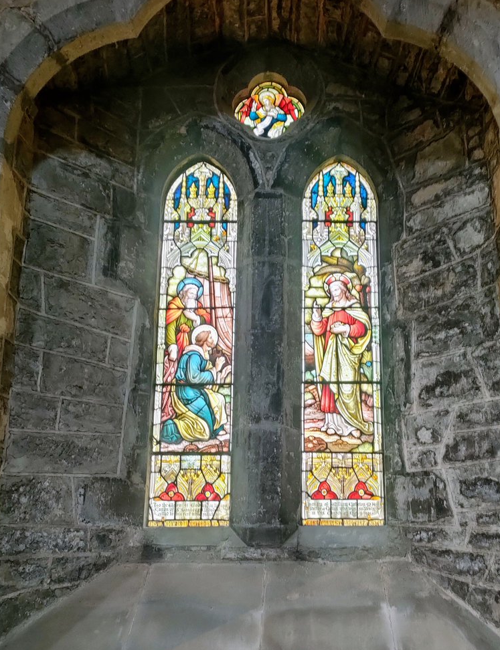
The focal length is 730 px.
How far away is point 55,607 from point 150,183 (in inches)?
105

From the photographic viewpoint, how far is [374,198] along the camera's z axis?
4898 mm

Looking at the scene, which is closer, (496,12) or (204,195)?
(496,12)

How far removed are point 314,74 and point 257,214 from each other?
1.13 meters

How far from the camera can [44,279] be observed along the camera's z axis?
4150 millimetres

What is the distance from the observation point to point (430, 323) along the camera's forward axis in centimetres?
426

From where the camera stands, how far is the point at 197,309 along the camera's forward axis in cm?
467

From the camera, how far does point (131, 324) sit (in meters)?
4.46

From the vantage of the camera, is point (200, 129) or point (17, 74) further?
point (200, 129)

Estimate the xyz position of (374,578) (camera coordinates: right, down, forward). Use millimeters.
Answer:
(666, 1358, 3861)

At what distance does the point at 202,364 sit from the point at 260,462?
75 centimetres

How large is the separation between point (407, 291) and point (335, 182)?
99 centimetres

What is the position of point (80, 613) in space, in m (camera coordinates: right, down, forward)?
(-0.86, 1.47, 3.70)

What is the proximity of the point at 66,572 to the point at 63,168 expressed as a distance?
234 centimetres

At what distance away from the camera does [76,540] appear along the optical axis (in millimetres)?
3928

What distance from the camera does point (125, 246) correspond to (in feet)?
15.0

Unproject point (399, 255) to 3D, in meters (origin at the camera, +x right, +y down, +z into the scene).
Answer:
(0.95, -0.44, 4.59)

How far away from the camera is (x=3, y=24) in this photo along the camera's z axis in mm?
3847

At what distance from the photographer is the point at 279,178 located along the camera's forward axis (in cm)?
477

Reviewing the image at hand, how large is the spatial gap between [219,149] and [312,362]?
5.20ft
